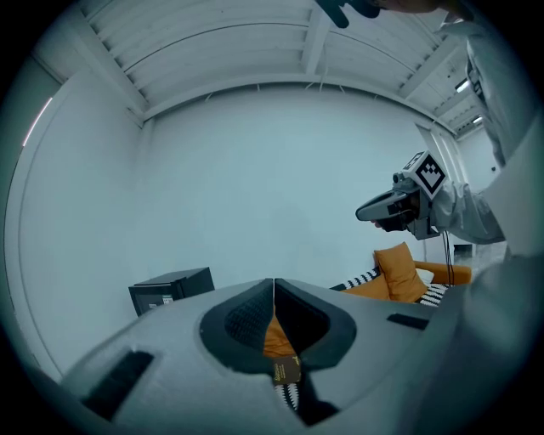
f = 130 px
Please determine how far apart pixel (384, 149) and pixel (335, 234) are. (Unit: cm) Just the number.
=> 126.6
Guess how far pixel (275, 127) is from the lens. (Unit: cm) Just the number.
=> 103.5
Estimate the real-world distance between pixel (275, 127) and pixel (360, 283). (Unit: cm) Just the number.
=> 153.1
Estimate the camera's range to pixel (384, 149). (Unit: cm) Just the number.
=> 110.8
